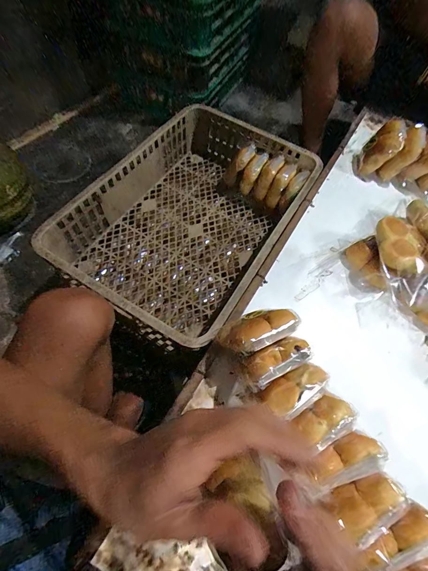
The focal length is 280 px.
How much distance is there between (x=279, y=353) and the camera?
15.18 inches

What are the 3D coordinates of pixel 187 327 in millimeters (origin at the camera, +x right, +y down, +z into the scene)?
(-60, 96, 637)

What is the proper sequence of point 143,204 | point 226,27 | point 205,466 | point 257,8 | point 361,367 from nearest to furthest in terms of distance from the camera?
point 205,466 < point 361,367 < point 143,204 < point 226,27 < point 257,8

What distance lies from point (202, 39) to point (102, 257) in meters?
0.770

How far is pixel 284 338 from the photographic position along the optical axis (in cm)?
39.4

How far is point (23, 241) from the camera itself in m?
0.920

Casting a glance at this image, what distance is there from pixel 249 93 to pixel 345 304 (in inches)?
38.09

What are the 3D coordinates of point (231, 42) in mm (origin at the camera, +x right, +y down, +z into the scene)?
(62, -880, 1024)

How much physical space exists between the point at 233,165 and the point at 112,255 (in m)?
0.412

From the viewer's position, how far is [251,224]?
2.589 feet

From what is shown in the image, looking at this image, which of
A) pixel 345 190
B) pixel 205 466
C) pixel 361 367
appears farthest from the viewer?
pixel 345 190

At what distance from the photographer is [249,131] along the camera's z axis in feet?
2.530

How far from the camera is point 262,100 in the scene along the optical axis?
44.90 inches

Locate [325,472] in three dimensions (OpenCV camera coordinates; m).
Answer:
(0.130, 0.219, 0.330)

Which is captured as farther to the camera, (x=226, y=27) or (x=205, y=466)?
(x=226, y=27)

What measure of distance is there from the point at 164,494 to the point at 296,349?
10.43 inches

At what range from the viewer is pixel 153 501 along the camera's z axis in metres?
0.165

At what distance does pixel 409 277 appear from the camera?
505mm

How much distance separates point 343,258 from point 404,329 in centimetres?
17.0

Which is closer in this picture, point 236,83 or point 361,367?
point 361,367

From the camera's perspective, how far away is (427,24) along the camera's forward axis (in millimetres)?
752

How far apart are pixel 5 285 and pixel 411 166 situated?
1.114 m

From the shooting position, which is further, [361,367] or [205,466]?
[361,367]
